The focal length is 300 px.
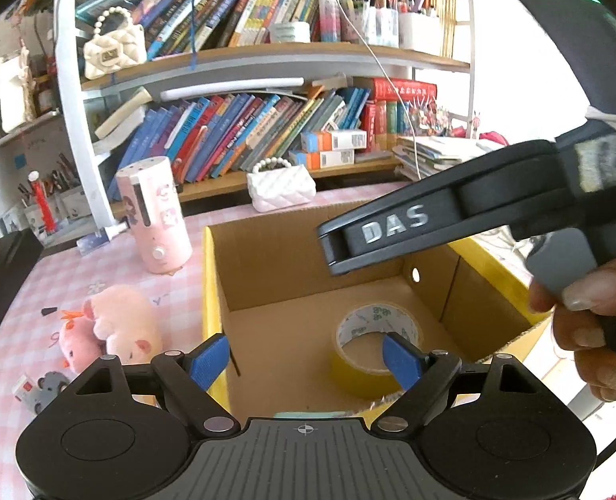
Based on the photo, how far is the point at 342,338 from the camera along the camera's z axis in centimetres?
28.5

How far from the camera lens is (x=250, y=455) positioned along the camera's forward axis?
48 millimetres

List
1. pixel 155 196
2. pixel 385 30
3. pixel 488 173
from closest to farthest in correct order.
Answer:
pixel 488 173, pixel 155 196, pixel 385 30

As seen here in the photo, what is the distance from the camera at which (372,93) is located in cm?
68.2

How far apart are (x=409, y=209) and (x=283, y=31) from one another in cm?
57.2

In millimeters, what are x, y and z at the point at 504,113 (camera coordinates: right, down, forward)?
(900, -643, 1041)

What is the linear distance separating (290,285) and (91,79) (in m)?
0.539

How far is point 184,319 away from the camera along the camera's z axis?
335 mm

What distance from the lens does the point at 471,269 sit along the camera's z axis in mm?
248

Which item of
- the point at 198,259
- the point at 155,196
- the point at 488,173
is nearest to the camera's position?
the point at 488,173

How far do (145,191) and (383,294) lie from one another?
1.101 feet

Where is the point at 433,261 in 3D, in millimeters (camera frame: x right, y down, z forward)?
(140, 11, 311)

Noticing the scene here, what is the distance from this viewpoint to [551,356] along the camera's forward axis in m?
0.246

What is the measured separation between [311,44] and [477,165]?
22.68 inches

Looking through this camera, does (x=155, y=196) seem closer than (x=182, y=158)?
Yes

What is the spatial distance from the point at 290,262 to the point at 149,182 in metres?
0.216

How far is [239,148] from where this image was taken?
630 mm

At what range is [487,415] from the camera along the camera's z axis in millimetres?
54

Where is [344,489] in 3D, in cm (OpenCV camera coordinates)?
(0.7, 4.2, 4.0)

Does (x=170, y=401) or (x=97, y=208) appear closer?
(x=170, y=401)

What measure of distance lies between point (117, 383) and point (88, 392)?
1.2 cm

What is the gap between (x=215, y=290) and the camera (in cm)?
23.3
